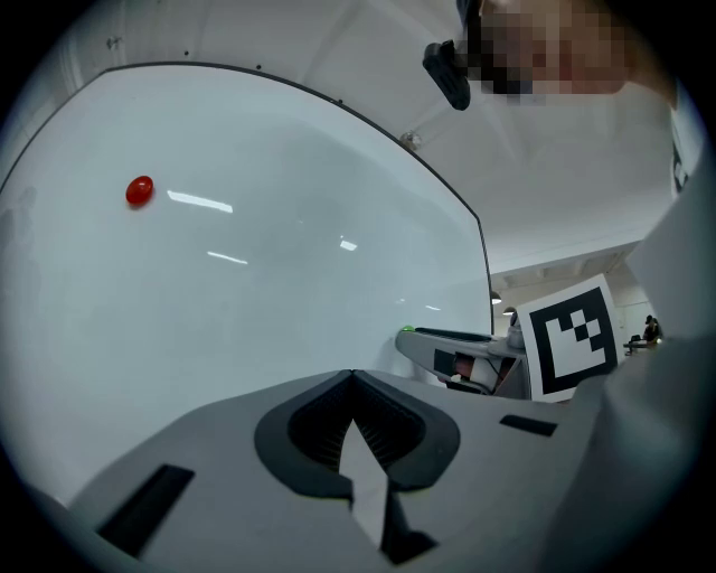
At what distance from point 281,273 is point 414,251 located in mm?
192

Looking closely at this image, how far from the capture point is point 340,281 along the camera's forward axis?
17.2 centimetres

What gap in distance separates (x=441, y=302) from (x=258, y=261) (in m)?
0.266

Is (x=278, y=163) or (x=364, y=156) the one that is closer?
(x=278, y=163)

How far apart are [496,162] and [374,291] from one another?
2.964 metres

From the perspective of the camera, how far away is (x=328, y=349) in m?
0.153

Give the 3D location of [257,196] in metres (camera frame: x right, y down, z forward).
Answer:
(-0.096, -0.087, 0.139)

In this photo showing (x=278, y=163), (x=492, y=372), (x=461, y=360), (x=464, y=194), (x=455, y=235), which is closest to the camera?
(x=492, y=372)

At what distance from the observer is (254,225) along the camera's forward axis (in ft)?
0.441

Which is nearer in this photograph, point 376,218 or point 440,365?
point 440,365

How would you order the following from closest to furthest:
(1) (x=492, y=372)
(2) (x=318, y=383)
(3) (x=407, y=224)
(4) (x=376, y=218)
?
(2) (x=318, y=383) < (1) (x=492, y=372) < (4) (x=376, y=218) < (3) (x=407, y=224)

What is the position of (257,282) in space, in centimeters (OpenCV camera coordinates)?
(-8.3, -0.3, 13.0)

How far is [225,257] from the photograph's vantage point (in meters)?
0.118

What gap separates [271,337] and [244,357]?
2.7 centimetres

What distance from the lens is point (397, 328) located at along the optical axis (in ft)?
0.668

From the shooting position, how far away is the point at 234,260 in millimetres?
122

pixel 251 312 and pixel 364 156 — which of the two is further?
pixel 364 156

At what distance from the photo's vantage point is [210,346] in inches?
4.01

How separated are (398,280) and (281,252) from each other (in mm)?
146

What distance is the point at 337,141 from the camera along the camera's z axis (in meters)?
0.206

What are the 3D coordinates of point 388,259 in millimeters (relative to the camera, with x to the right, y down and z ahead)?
(41, -35, 214)

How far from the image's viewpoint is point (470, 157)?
1.671 meters

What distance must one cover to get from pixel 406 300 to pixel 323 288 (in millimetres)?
115
